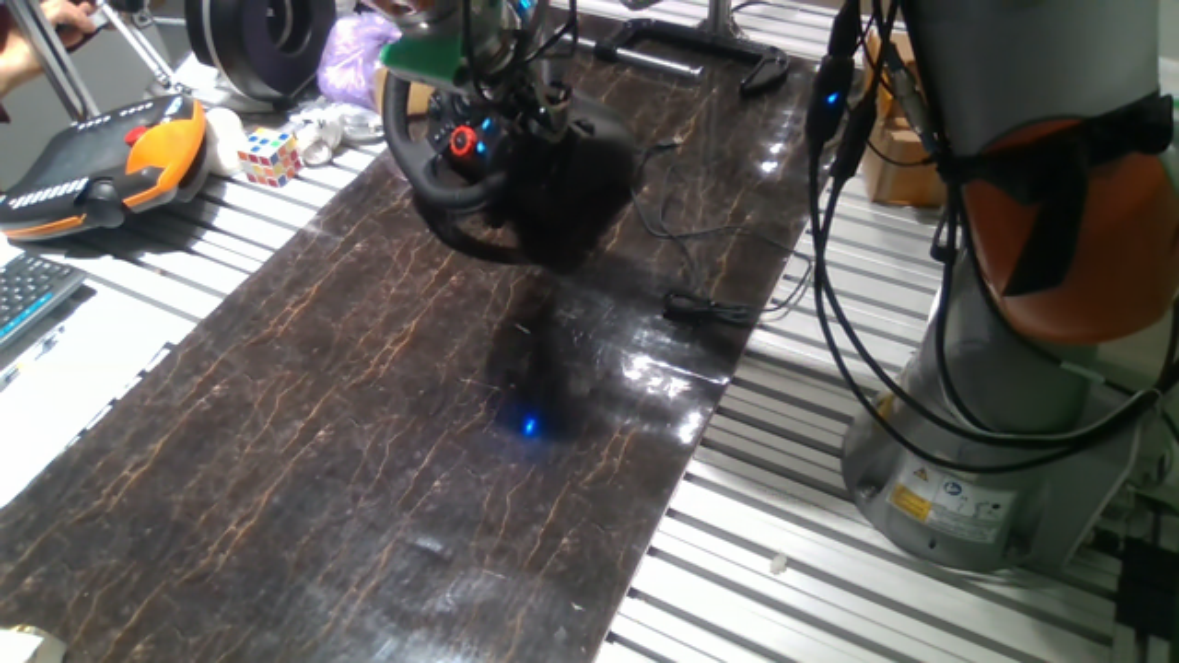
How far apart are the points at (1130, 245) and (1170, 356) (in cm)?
8.1
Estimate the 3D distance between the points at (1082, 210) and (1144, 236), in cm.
3.4
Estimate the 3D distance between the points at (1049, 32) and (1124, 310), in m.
0.158
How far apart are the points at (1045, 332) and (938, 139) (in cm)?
13.1
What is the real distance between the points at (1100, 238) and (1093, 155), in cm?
4.5
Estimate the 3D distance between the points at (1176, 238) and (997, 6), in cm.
15.9
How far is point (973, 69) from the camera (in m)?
0.466
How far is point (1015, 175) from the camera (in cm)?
47.1
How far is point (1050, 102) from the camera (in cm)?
44.9
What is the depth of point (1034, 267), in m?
0.481
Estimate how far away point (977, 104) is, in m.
0.473
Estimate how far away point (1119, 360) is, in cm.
48.9
